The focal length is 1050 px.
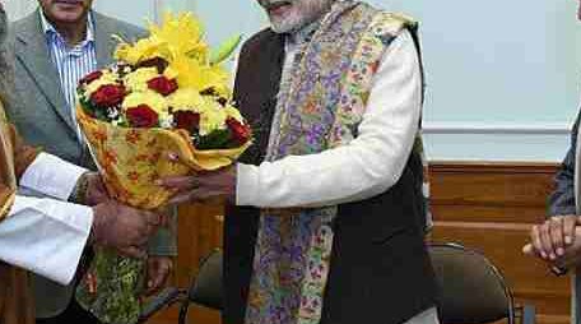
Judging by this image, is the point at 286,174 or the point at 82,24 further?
the point at 82,24

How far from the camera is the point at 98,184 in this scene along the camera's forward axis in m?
2.73

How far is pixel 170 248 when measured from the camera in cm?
321

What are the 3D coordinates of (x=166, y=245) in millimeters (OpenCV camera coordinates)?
(-377, 253, 3204)

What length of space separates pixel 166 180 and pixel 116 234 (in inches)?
7.1

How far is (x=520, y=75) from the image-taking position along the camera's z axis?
4.84m

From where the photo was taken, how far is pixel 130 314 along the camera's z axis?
2998mm

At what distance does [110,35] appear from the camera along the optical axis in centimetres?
345

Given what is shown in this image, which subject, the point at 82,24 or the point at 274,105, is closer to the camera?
the point at 274,105

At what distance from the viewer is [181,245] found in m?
5.19

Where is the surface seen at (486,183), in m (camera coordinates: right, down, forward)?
(0.90, 0.10, 4.84)

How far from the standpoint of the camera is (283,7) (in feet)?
8.36

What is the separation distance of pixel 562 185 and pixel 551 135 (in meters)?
2.34

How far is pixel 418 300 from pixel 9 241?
94 centimetres

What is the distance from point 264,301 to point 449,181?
2.53 metres

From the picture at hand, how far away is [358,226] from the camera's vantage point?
96.8 inches

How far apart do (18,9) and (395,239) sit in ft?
11.3

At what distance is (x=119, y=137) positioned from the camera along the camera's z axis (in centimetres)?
225

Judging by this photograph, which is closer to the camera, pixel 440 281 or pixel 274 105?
pixel 274 105

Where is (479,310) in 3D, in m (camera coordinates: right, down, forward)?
(0.60, 0.47, 3.37)

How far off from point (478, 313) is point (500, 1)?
1.91 m
